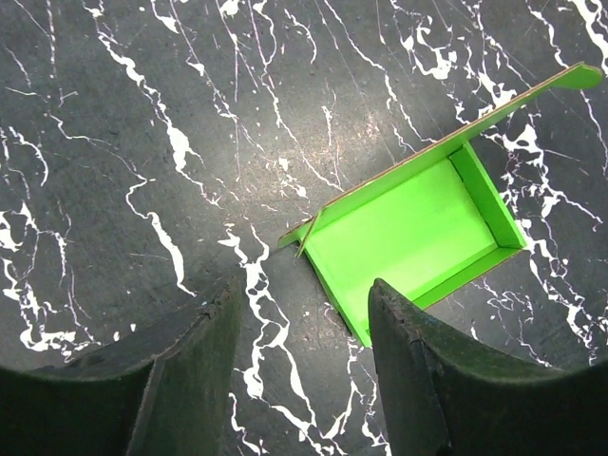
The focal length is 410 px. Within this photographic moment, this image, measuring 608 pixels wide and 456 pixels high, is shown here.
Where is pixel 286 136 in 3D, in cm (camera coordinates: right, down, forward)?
(-1.2, -6.1, 27.6)

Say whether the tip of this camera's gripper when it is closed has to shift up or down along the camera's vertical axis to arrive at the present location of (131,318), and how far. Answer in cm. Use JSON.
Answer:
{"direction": "down", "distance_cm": 3.9}

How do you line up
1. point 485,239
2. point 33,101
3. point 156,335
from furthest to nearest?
point 485,239
point 33,101
point 156,335

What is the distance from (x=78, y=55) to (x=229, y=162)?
0.115 m

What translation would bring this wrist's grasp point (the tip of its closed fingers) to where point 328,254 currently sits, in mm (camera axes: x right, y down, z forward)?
(16, -2, 126)

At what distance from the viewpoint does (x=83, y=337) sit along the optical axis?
10.11 inches

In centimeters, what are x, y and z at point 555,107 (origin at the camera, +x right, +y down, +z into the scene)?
(18.9, -9.0, 30.5)

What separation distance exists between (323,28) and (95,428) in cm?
28.2

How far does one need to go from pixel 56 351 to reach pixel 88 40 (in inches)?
7.73

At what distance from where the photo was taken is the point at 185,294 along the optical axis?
0.266 metres

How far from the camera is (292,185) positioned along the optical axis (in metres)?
0.276

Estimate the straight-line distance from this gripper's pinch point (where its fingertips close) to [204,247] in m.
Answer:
0.135

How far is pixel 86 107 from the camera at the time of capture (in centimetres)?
25.9

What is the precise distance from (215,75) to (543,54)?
0.243m

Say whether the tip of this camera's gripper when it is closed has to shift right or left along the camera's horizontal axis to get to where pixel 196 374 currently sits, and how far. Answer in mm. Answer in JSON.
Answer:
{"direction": "left", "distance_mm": 23}

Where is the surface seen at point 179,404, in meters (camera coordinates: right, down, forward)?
(-0.024, 0.034, 0.078)

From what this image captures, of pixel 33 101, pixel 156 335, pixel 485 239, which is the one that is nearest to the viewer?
pixel 156 335

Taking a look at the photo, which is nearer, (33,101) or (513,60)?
(33,101)

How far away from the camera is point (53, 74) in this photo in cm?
25.7

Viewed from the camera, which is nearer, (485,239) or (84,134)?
(84,134)

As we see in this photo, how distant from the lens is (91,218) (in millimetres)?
259

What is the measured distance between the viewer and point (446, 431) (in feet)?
0.210

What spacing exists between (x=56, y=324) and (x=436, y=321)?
24.6cm

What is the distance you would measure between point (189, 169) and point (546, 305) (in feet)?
0.901

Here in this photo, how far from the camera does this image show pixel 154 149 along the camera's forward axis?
0.264m

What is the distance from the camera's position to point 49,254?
10.03 inches

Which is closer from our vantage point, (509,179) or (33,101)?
(33,101)
